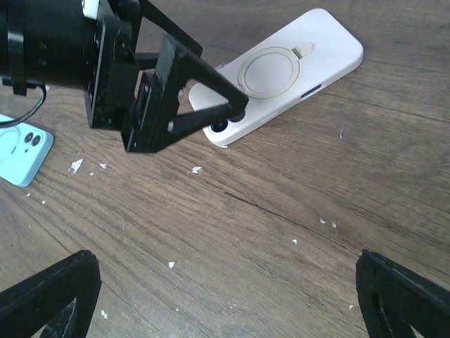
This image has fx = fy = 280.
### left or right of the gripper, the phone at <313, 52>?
right

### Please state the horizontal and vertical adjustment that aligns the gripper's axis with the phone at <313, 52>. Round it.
7 cm to the right; 6 cm up

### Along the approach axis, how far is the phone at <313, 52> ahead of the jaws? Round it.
19 cm

